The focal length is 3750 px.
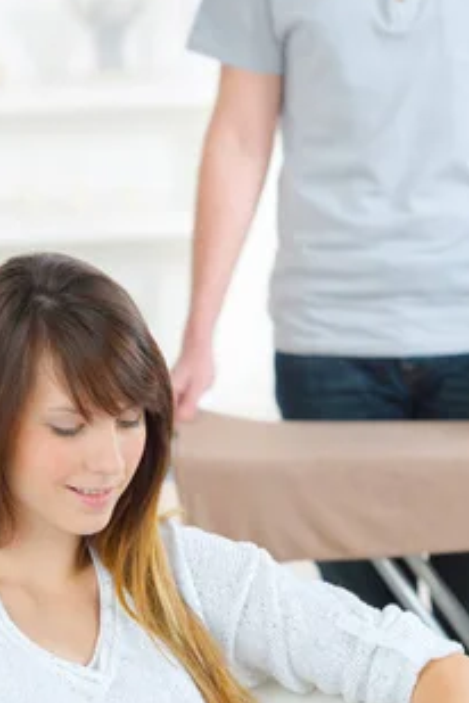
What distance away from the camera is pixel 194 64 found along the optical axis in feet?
27.8

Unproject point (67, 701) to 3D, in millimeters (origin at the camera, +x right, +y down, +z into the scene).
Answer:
(-119, 250, 2680)

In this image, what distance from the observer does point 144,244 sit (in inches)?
349

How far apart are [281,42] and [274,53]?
0.02 m

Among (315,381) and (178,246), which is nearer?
(315,381)

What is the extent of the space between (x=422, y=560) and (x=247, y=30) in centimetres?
68

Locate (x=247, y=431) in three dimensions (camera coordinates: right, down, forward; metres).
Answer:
(0.01, 0.09, 4.37)

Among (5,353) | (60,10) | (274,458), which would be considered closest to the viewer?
(5,353)

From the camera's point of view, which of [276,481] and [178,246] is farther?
[178,246]

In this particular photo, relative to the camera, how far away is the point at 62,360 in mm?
2689

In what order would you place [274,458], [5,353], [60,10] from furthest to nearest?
1. [60,10]
2. [274,458]
3. [5,353]

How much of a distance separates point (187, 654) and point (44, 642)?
160mm

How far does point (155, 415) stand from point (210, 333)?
1728mm

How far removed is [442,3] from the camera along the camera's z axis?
4294mm

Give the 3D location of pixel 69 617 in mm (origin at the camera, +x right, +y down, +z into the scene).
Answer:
(-123, 198, 2794)

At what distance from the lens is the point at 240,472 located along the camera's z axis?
413 centimetres

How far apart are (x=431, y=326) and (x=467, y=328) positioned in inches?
1.8

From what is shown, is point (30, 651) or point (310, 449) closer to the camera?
point (30, 651)

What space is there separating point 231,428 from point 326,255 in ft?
0.76

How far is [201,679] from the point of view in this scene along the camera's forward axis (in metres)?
2.87

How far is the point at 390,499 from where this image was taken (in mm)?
4119

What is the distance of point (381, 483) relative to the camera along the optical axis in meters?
4.10

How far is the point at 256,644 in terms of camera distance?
9.68 feet
